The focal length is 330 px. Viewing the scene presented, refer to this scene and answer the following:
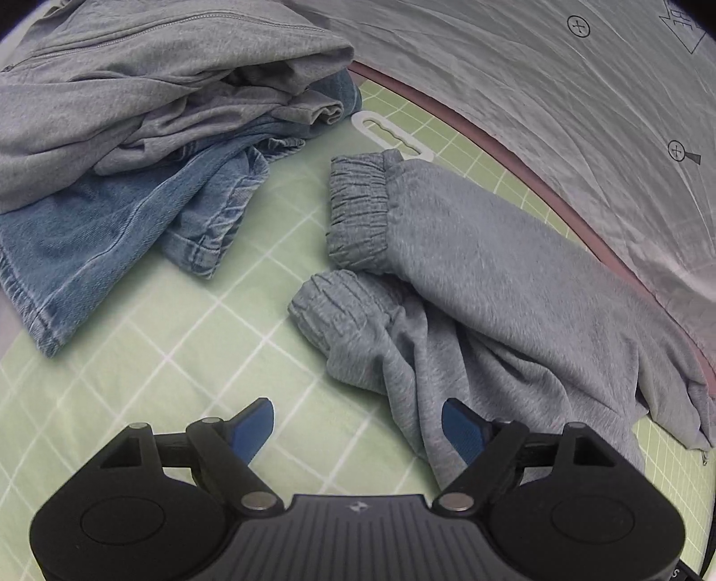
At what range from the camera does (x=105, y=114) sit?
0.456 feet

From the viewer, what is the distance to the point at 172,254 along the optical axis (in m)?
0.183

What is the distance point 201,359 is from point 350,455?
0.102 meters

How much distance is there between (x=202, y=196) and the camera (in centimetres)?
18.8

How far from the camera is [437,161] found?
1.057ft

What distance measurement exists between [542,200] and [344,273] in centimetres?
33.1

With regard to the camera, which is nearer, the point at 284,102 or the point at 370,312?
the point at 370,312

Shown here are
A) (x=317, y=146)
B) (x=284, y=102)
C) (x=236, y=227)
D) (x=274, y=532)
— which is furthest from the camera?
(x=317, y=146)

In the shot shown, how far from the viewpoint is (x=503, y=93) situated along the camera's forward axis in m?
0.320

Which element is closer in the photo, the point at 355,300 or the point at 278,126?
the point at 355,300

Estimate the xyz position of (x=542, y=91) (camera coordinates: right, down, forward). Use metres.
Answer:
(0.230, -0.291, 0.292)

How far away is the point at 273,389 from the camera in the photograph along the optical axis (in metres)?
0.185

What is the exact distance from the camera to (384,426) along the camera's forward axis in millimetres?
197

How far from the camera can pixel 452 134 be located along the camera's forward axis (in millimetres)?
360

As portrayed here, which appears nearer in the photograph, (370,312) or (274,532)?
(274,532)

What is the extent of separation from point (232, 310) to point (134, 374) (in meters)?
0.072

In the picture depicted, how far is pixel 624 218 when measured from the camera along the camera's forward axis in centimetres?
33.3

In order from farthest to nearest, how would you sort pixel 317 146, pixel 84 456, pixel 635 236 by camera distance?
1. pixel 635 236
2. pixel 317 146
3. pixel 84 456

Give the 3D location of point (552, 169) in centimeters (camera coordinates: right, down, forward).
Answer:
(25.7, -20.6, 35.0)

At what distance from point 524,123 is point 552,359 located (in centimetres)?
33.1

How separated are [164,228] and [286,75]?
0.149m

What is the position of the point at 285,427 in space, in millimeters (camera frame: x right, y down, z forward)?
(-40, 57, 179)

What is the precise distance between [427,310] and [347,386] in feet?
0.222
